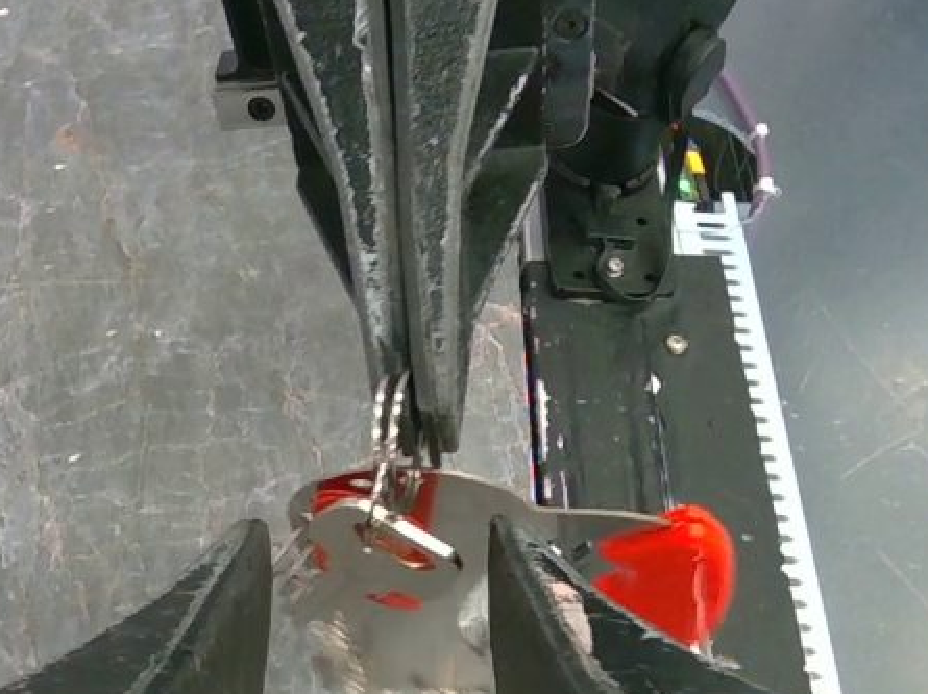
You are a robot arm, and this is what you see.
How far left or right of the fingertips is the red-tagged key near (x=670, y=578) (meters)? Just the number. Positive means right.
Answer: 0.054
